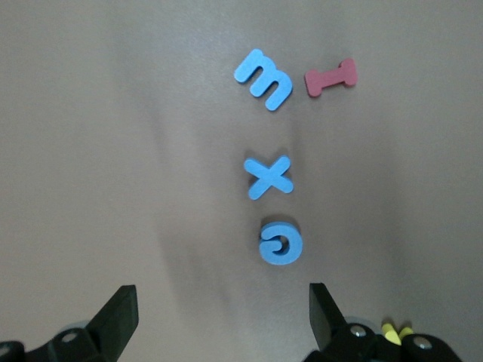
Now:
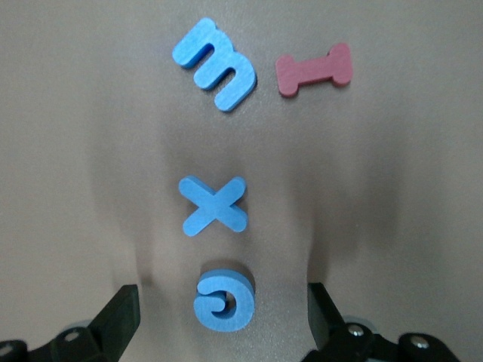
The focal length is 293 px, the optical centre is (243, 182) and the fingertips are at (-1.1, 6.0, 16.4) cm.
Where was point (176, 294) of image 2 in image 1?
[246, 242]
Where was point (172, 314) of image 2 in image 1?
[243, 257]
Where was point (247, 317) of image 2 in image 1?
[298, 252]
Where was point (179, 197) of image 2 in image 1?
[244, 173]
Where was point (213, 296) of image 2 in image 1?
[273, 240]
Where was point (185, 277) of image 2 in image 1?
[251, 229]
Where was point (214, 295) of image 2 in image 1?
[273, 239]
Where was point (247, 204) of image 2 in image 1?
[292, 173]
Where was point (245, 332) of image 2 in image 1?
[296, 264]
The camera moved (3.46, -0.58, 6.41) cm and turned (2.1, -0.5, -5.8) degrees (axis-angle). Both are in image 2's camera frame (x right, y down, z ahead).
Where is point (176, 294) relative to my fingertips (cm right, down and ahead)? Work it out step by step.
Match in image 1: (246, 242)
Lens distortion: small
Corrected for the turn = (246, 242) rotated by (-2.1, 0.5, 5.8) degrees = (242, 253)
Shift in x = 242 - 176 = 66 px
Pixels from centre = 242 - 243 = -1 px
Depth = (focal length × move right - pixels from centre × move ahead) / shift = (293 × 3.46 - (-1) × 6.41) / 66 = (1013.78 - (-6.41)) / 66 = 1020.19 / 66 = 15.5 cm
Right of the camera = (x - centre x) × depth / focal length = (176 - 243) × 15.5 / 293 = -3.5 cm
Down from the camera = (y - centre y) × depth / focal length = (294 - 182) × 15.5 / 293 = 5.9 cm
From the fingertips = (right, down, depth) - fingertips = (-3.5, 5.9, 15.5) - (-1.1, 6.0, 16.4) = (-2.4, -0.1, -0.9) cm
If I closed now, would that point be between the fingertips? maybe
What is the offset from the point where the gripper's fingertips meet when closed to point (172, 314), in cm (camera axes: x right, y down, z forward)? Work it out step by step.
Match in image 1: (243, 257)
Lens distortion: small
Corrected for the turn = (243, 257) rotated by (-2.1, 0.5, 5.8) degrees = (237, 268)
Shift in x = 237 - 172 = 65 px
Pixels from centre = 237 - 243 = -6 px
Depth = (focal length × move right - pixels from centre × move ahead) / shift = (293 × 3.46 - (-6) × 6.41) / 65 = (1013.78 - (-38.46)) / 65 = 1052.24 / 65 = 16.2 cm
Right of the camera = (x - centre x) × depth / focal length = (172 - 243) × 16.2 / 293 = -3.9 cm
Down from the camera = (y - centre y) × depth / focal length = (314 - 182) × 16.2 / 293 = 7.3 cm
From the fingertips = (right, down, depth) - fingertips = (-3.9, 7.3, 16.2) - (-1.1, 6.0, 16.4) = (-2.8, 1.3, -0.2) cm
If I closed now, would that point be between the fingertips? maybe
